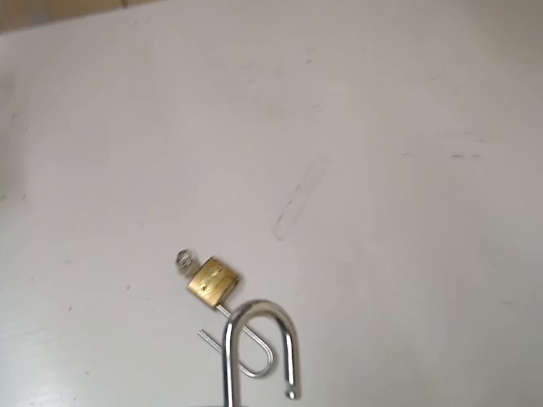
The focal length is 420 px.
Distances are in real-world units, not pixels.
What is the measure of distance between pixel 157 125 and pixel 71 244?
0.457ft

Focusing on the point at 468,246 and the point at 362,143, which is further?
the point at 362,143

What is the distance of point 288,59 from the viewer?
0.462 meters

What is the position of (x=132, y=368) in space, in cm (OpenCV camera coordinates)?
(-9.3, 10.4, 25.9)

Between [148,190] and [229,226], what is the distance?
78 millimetres

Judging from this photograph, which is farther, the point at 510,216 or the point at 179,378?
the point at 510,216

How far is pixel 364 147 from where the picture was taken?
1.292 feet

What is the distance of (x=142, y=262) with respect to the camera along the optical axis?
12.07 inches

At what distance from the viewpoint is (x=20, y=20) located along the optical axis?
0.531 metres

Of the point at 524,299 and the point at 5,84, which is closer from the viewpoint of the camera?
the point at 524,299

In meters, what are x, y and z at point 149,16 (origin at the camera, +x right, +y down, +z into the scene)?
(-0.148, -0.207, 0.499)

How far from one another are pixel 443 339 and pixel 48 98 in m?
0.407

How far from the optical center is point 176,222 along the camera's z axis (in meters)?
0.331

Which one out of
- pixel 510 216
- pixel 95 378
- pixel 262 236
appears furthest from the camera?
pixel 510 216

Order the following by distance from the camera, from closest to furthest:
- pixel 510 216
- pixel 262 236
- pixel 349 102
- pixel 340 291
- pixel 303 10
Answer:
pixel 340 291, pixel 262 236, pixel 510 216, pixel 349 102, pixel 303 10

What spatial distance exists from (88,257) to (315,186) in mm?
194

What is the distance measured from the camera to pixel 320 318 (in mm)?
293

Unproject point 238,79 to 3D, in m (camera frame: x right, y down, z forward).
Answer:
(-0.037, -0.117, 0.440)

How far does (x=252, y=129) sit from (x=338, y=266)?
0.150 meters

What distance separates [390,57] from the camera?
1.546 feet

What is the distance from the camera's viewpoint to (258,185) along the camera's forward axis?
36.0 cm

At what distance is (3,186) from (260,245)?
0.767ft

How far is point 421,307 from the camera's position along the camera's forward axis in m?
0.306
